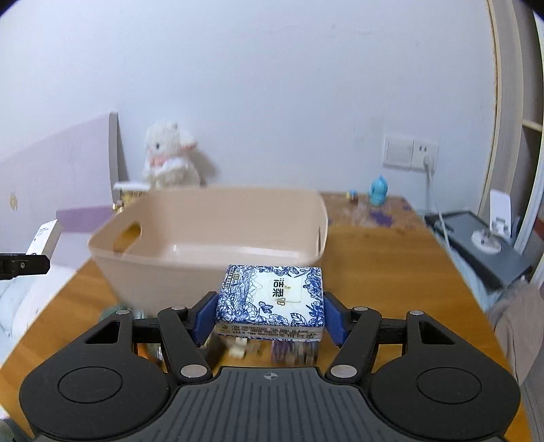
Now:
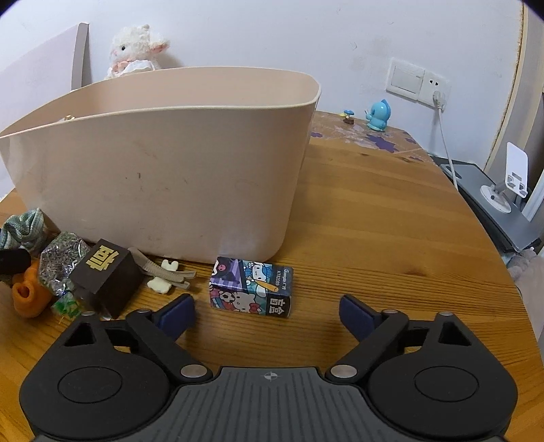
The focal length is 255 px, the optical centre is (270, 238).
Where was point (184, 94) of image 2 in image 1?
[228, 207]
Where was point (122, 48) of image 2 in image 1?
[157, 145]
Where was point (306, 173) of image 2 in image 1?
[323, 262]
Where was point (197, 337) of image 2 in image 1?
hidden
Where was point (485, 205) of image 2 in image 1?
[475, 252]
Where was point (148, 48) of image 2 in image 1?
[180, 147]
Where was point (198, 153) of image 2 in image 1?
hidden
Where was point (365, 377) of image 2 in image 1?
on the gripper
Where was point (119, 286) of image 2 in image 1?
[215, 355]
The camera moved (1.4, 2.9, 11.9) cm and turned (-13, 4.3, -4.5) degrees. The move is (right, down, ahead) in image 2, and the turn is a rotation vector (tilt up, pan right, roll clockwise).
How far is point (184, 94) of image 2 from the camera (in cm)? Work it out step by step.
Same point in image 1: (228, 207)
Lens distortion: too large to triangulate
Depth ≈ 26.1 cm
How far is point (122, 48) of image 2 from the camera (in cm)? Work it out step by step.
Same point in image 1: (157, 145)
Lens distortion: too large to triangulate
Depth ≈ 35.4 cm
